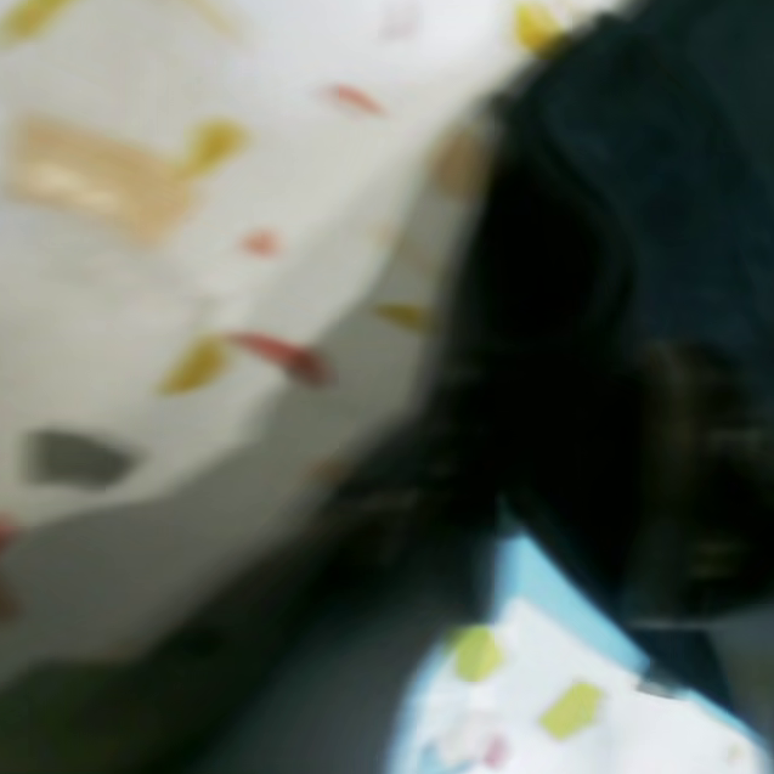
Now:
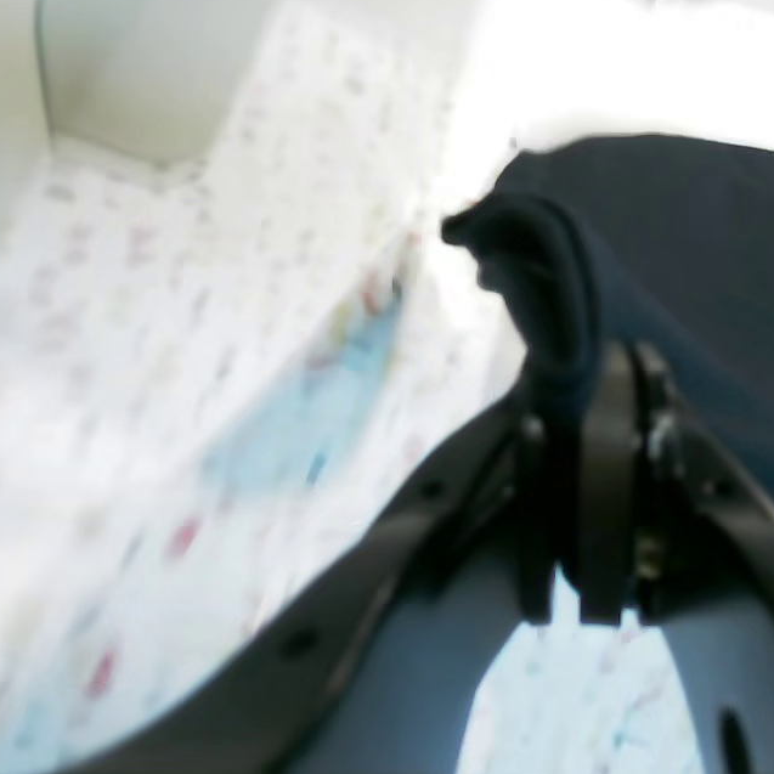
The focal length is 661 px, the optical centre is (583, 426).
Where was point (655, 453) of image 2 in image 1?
on the gripper
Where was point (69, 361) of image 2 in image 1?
out of view
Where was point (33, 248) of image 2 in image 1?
out of view
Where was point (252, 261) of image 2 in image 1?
out of view
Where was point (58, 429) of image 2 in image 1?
out of view
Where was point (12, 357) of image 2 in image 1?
out of view
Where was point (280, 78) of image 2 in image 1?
out of view
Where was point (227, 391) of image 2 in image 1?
out of view
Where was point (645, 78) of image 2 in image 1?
out of view
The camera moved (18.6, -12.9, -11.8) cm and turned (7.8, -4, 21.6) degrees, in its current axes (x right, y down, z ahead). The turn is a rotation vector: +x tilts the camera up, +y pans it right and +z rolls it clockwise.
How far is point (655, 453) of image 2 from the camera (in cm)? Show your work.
Same point in image 1: it moves with the camera, so can't triangulate
Depth by eye: about 9.9 cm
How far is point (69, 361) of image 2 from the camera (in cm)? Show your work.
Same point in image 1: out of view, so can't triangulate
Depth by eye: about 28.7 cm
